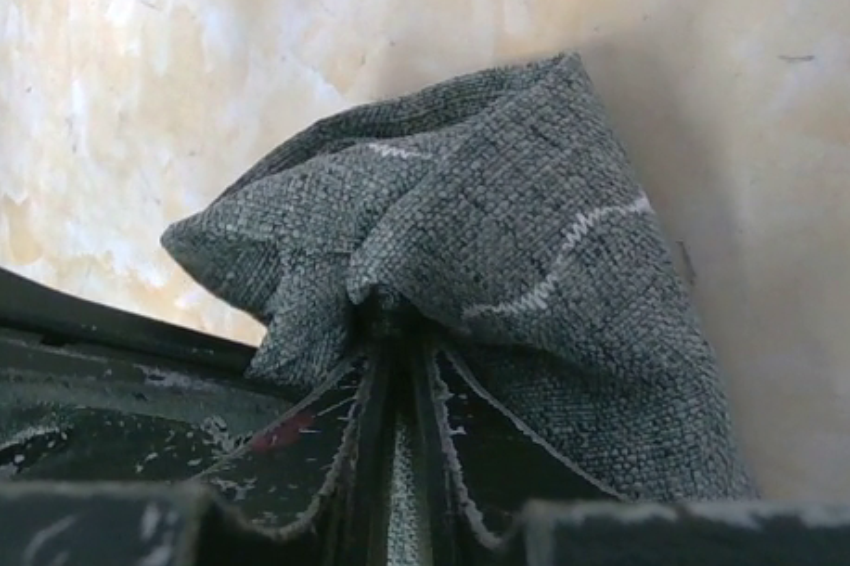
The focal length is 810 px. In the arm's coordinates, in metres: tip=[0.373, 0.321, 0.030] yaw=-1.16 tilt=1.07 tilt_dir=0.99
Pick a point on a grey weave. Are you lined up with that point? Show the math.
Grey weave: pixel (459, 197)
Going straight down, the gripper lands at: (402, 336)
Gap right in the picture: about 0.032 m
Gap up in the picture: about 0.026 m
Picture right, in the arm's axes = (cos(yaw), sin(yaw)) = (cos(-1.16), sin(-1.16)) = (0.399, -0.917)
Picture up, in the arm's axes = (-sin(yaw), cos(yaw)) = (0.917, 0.399)
Move = gap right * picture right + gap up * picture up = 0.032 * (0.399, -0.917) + 0.026 * (0.917, 0.399) = (0.037, -0.019) m
Target = tip + move = (0.373, 0.321) + (0.037, -0.019) = (0.410, 0.302) m
Distance to move = sqrt(0.037^2 + (-0.019)^2) = 0.042 m
Lined up (within 0.02 m)? 0.042 >= 0.02, so no
